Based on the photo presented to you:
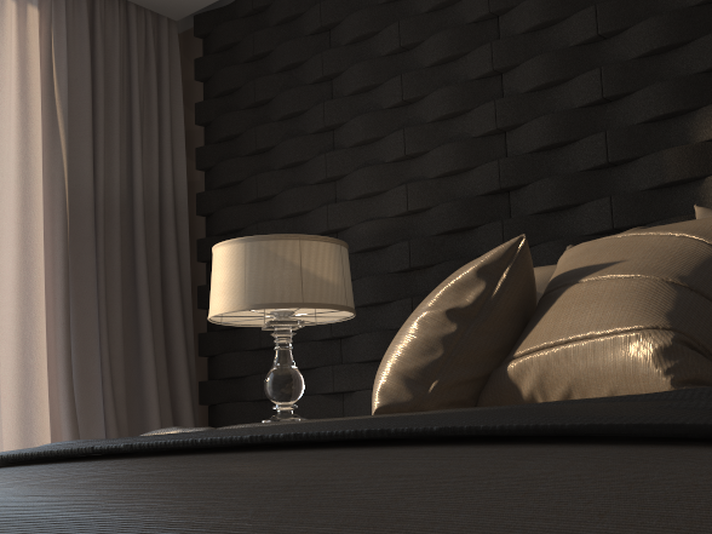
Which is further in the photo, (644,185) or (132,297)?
(132,297)

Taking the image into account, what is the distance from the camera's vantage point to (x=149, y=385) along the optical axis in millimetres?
4183

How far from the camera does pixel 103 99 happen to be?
170 inches

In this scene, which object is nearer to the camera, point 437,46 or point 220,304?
point 220,304

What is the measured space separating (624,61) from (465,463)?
8.13 feet

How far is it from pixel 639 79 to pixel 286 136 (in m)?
1.57

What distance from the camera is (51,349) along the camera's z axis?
13.0 ft

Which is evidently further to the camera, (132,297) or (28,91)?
(132,297)

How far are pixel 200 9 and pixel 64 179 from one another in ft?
3.52

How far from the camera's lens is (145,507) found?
104cm

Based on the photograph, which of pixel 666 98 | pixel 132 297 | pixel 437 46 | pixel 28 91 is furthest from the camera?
pixel 132 297

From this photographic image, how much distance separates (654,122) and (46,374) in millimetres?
2284

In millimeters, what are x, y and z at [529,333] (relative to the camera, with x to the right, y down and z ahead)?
(337, 129, 2051)

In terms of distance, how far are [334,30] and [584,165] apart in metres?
1.32

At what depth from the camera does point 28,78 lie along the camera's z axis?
4045 mm

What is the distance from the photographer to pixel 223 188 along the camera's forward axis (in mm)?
4477

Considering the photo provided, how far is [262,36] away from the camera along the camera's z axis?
4.35 m

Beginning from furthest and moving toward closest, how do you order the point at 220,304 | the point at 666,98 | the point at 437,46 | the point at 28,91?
the point at 28,91 → the point at 437,46 → the point at 220,304 → the point at 666,98

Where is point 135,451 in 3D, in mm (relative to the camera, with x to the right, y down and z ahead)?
(-294, 245, 1429)

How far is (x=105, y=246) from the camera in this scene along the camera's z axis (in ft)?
14.0

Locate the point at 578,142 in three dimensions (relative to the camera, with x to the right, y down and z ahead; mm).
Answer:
(680, -381, 3235)

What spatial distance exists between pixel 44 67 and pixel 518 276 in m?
2.66

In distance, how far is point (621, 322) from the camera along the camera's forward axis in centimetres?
186
